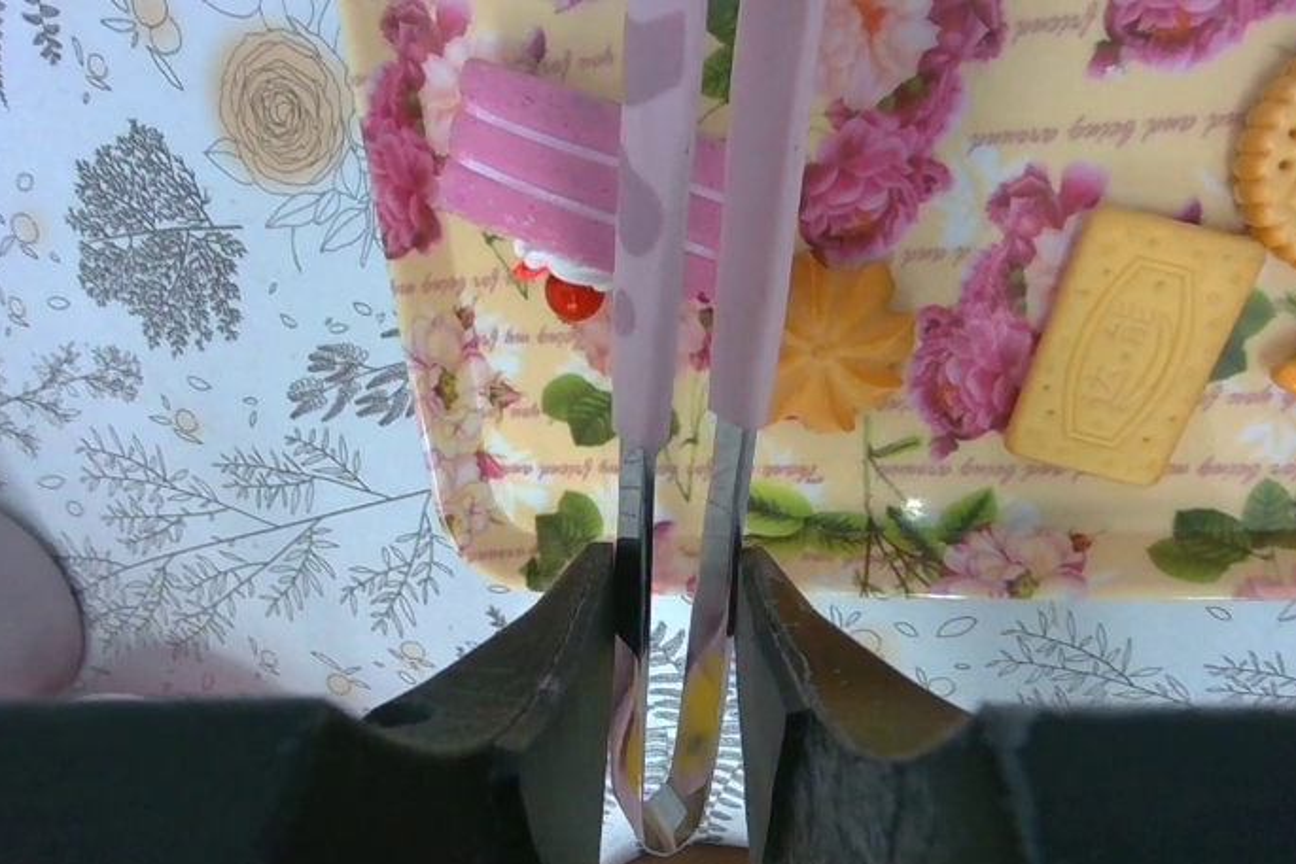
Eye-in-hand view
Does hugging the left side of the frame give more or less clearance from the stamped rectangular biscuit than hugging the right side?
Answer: more
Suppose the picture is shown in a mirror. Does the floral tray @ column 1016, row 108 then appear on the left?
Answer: yes
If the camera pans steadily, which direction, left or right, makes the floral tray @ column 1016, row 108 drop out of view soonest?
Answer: left
